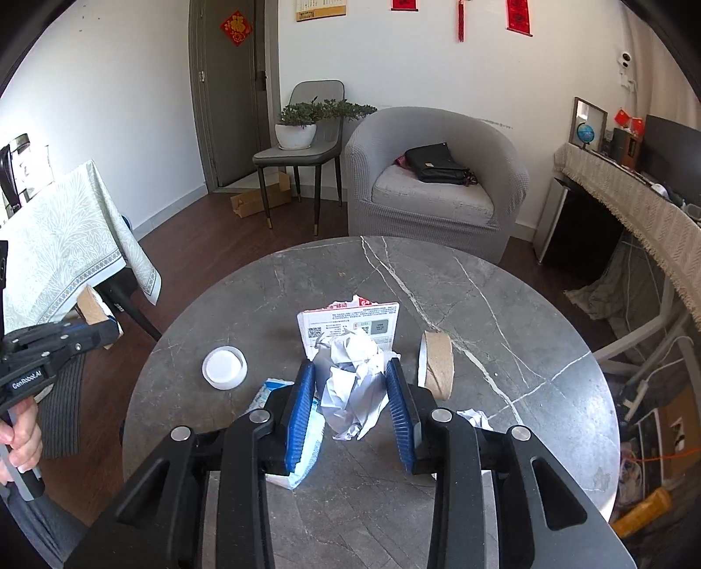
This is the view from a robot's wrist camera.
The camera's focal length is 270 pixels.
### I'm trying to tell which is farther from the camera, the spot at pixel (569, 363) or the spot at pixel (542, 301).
spot at pixel (542, 301)

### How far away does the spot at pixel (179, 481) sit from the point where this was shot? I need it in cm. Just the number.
4.6

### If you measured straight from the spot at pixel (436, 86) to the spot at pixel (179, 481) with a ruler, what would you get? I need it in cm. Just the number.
163.5

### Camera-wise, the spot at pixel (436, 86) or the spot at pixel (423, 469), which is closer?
spot at pixel (423, 469)

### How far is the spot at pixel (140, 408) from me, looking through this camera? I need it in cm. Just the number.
17.4

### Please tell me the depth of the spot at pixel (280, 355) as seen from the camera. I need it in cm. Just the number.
23.0

